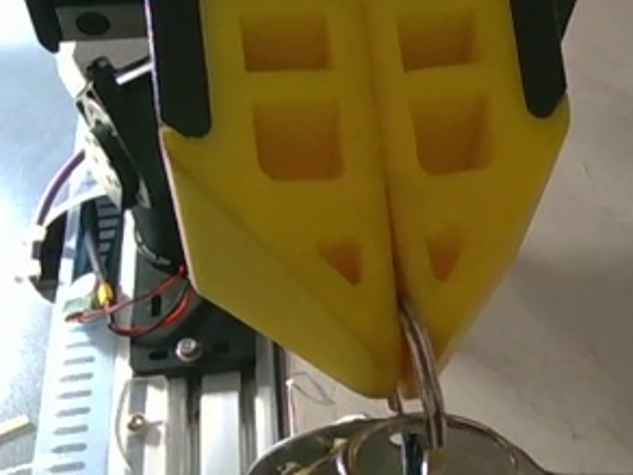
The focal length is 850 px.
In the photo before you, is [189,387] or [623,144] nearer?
[189,387]

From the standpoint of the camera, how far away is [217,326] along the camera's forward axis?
1.638ft

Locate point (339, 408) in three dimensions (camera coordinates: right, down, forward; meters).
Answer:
(0.013, 0.094, 0.466)

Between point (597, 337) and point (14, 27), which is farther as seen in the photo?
point (14, 27)

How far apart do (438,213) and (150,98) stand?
0.345 meters

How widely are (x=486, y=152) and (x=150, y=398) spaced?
1.338 feet

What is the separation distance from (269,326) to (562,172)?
1.606 feet

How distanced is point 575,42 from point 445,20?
59.3cm

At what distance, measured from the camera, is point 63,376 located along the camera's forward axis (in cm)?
50.0

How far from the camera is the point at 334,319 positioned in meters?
0.099

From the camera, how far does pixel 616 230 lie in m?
0.529

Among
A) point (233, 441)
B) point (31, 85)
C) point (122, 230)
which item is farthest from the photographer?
point (31, 85)

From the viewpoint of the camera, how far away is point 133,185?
443 millimetres

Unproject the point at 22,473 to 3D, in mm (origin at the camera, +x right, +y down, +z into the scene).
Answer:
(-153, 124, 463)

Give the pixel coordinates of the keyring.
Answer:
(430,463)

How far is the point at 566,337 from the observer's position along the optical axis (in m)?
0.483

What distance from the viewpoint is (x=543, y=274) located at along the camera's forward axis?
0.513m

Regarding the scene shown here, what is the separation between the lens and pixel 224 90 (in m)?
0.101
